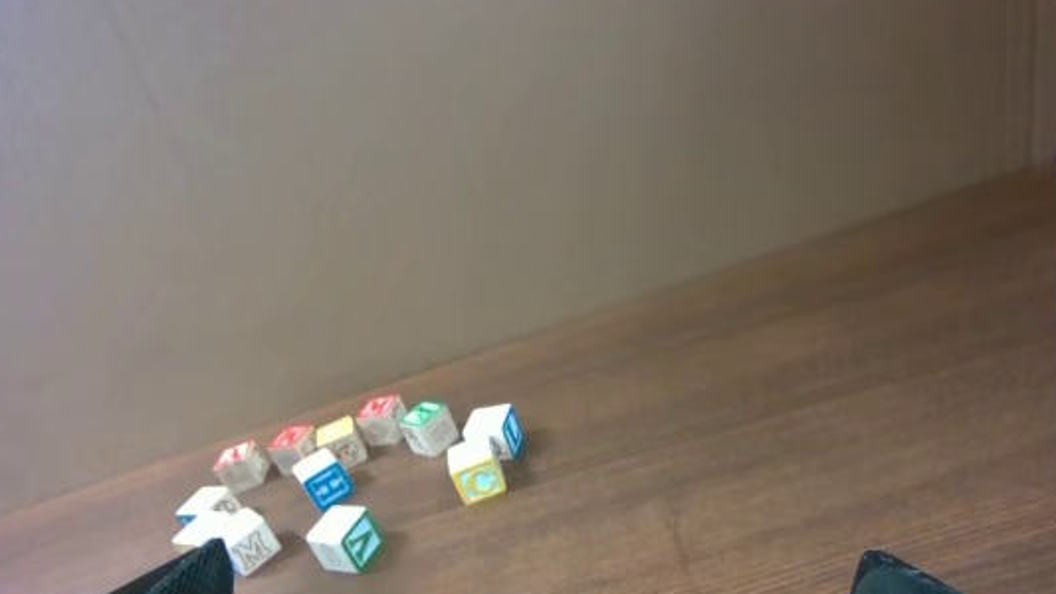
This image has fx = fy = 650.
**Question:** Hey, quick question: would the pale bird cube seen at 470,456 be too wide for the gripper if the fingers open to 7.5 cm?
**Answer:** No

**Question:** Toward the pale wooden cube seen at 381,412, how far does the pale bird cube seen at 470,456 need to go in each camera direction: left/right, up/down, forward/back? Give it in cm. A rough figure will do. Count right and up and forward as positive.
**Answer:** [-8, 2, 10]

